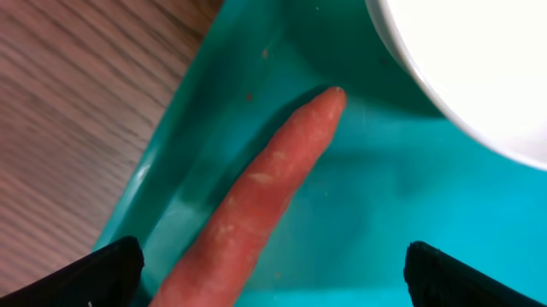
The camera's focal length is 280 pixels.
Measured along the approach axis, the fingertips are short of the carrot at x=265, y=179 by 9 millimeters.
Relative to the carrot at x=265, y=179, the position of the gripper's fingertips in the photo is lower.
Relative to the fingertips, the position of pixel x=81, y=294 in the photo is lower.
